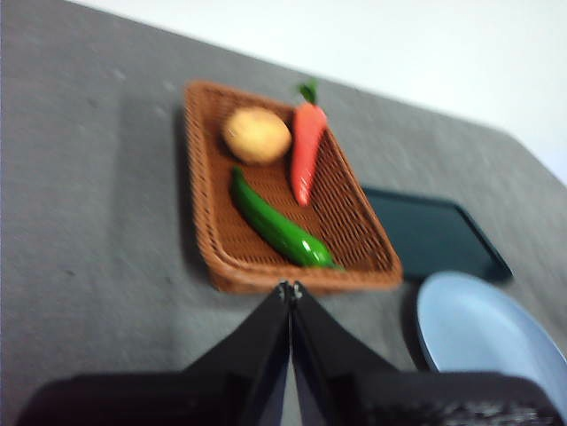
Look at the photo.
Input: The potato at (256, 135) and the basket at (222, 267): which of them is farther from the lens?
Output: potato
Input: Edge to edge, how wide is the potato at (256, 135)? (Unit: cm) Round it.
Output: 7
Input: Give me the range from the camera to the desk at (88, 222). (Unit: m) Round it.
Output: 0.34
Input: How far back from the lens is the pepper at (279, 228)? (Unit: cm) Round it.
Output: 38
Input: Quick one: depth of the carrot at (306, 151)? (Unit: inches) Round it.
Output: 19
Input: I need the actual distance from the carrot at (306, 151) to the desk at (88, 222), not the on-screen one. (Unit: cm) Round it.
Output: 25
